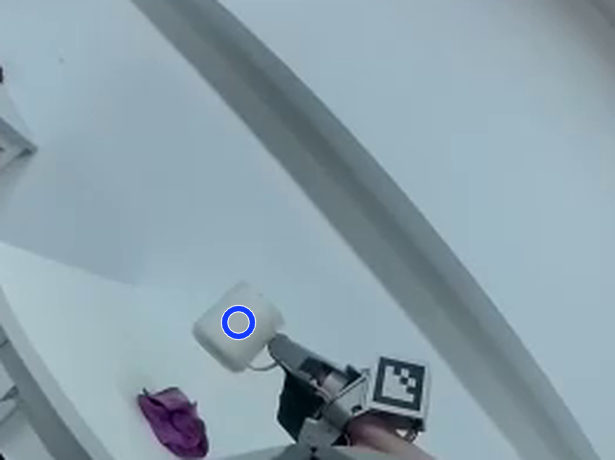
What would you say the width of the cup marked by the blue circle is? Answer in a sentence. A grasp on the cup marked by the blue circle requires a jaw opening of about 9.0cm.
